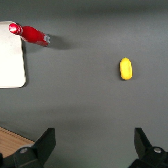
Prompt: What's the real length of the yellow lemon-like fruit @ (x=125, y=69), longest dimension? [cm]
Response: 8.7 centimeters

Prompt: Determine the physical width of the yellow lemon-like fruit @ (x=125, y=69). [cm]
Response: 4.7 centimeters

